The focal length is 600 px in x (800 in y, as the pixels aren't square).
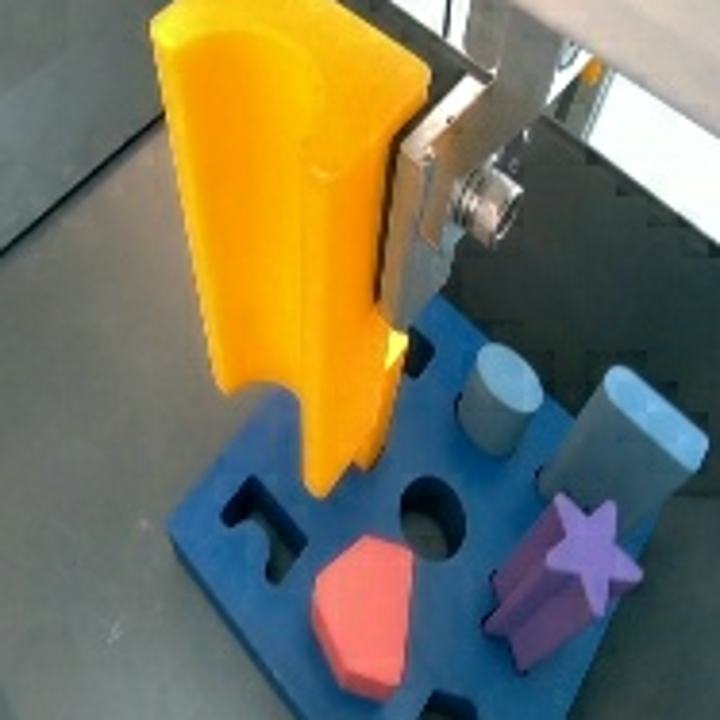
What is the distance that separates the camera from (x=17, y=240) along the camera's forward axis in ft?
1.639

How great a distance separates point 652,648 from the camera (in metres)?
0.395

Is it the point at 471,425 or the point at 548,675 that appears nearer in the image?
the point at 548,675

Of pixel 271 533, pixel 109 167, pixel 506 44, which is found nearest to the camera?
pixel 506 44

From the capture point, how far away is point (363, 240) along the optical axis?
11.9cm

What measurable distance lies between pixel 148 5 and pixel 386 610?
48.2 centimetres

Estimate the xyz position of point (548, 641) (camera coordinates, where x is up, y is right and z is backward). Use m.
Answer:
(-0.108, 0.096, -0.325)

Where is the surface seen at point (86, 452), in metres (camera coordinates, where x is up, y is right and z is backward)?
(-0.052, -0.205, -0.435)

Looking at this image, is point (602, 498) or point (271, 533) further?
point (271, 533)

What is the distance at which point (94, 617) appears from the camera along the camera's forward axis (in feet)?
1.285

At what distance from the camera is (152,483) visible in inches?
17.03

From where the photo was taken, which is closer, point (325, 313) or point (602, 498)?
point (325, 313)

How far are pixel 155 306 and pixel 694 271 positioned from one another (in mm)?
392

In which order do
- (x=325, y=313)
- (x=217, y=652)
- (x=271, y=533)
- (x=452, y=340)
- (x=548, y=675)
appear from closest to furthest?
(x=325, y=313) → (x=548, y=675) → (x=217, y=652) → (x=271, y=533) → (x=452, y=340)

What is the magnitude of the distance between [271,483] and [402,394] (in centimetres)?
10.3

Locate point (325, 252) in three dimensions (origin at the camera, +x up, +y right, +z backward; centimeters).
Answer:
(1.5, -0.7, -11.2)

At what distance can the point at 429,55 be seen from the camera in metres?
0.441

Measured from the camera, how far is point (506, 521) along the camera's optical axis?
1.312 ft

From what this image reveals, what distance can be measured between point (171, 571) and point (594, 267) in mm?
334

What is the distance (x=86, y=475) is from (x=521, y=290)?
1.129ft

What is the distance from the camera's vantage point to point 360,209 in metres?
0.111

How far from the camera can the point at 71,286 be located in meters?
0.488

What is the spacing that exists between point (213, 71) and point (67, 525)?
0.371 meters
